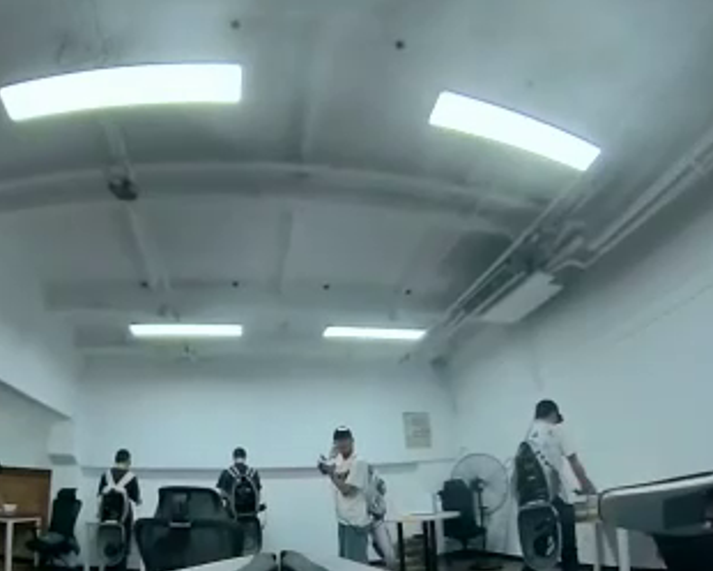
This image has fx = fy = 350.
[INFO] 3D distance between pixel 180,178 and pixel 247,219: 0.75 m
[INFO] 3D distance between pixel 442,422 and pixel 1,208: 6.02 m
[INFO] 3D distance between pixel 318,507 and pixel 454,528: 1.84 m
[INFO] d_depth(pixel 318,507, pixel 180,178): 1.38 m
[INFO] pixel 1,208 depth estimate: 2.08 m
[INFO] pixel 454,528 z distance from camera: 3.86 m
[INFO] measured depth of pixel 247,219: 3.21 m
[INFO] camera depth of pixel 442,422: 5.15 m
